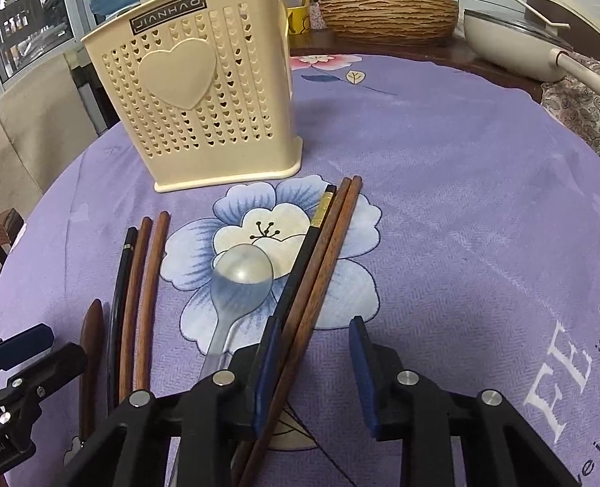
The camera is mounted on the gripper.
1. What's the straight distance from the spot at (299, 150) over to the spot at (173, 222)?
(A) 90.2 cm
(B) 11.7 cm
(C) 45.6 cm
(D) 23.1 cm
B
2. Is the spot at (132, 148) nearer than 10 cm to the camera or not?
(A) Yes
(B) No
B
3. how far the spot at (132, 148) from the spot at (401, 108)
(A) 55.2 cm
(B) 18.9 cm
(C) 32.3 cm
(D) 94.3 cm
C
4. Which would the camera see as farther away: the spot at (299, 150) or the spot at (401, 108)?
(A) the spot at (401, 108)
(B) the spot at (299, 150)
A
5. depth of the spot at (198, 376)
(A) 5.7 cm
(B) 57.7 cm
(C) 12.3 cm
(D) 26.7 cm
C
